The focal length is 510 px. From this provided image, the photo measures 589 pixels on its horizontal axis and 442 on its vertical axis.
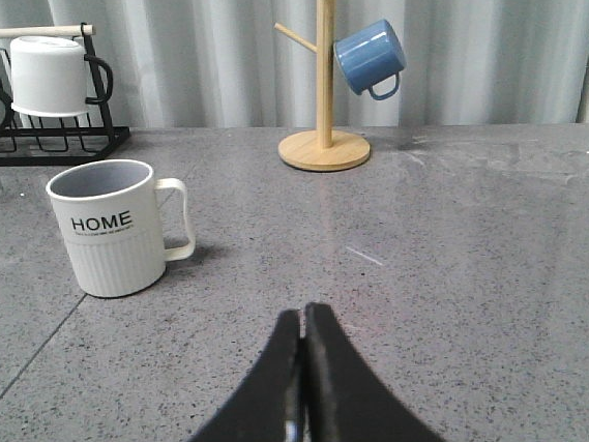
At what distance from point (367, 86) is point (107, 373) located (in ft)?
1.431

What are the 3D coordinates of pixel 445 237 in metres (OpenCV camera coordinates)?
(0.146, 0.016, 0.493)

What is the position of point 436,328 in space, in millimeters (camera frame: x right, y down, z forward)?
(105, 79, 379)

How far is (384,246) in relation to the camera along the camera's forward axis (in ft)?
1.587

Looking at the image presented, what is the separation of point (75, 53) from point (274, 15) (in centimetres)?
29.8

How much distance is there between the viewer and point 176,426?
31.6 cm

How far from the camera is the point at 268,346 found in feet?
0.310

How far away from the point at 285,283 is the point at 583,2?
0.600m

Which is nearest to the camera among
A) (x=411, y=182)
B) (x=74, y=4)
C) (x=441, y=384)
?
(x=441, y=384)

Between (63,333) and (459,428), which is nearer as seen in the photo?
(459,428)

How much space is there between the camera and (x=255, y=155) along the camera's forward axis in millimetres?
713

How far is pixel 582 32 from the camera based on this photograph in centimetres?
71.8

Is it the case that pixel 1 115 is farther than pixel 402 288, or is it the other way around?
pixel 1 115

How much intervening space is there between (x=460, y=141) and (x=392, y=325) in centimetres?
41.7

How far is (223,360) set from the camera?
1.191 feet

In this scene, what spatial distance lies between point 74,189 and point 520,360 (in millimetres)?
372

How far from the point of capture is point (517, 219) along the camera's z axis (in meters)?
0.516

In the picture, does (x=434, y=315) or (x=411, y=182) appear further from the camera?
(x=411, y=182)

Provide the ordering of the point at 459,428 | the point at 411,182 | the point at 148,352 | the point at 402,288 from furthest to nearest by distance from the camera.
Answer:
the point at 411,182, the point at 402,288, the point at 148,352, the point at 459,428

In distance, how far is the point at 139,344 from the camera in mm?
384

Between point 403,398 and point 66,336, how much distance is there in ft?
0.830

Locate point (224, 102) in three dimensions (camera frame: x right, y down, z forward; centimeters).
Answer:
(-11.6, -19.5, 84.0)

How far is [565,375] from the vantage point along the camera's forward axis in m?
0.335
